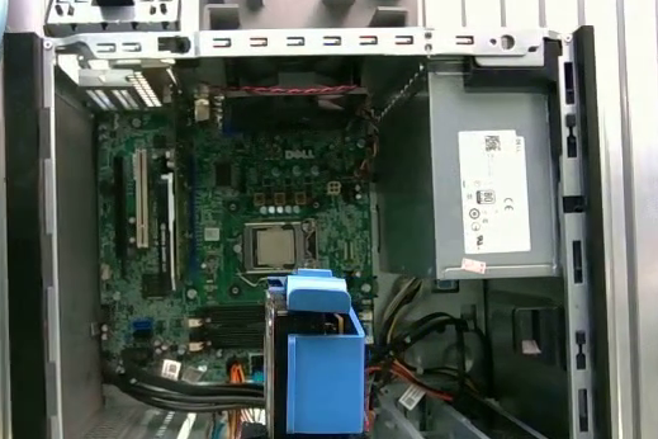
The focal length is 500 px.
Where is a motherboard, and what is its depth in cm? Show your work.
Position in the image: (214, 207)
Endpoints: (100, 244), (370, 237)
Apparent size = √((370 − 100)² + (244 − 237)²) = 270 px
True size ≈ 24.1 cm
Distance from the camera = focal length × true size / apparent size = 500 × 24.1 / 270 = 44.6 cm
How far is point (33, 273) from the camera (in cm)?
28.9
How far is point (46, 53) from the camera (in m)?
0.30
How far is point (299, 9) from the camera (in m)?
0.47
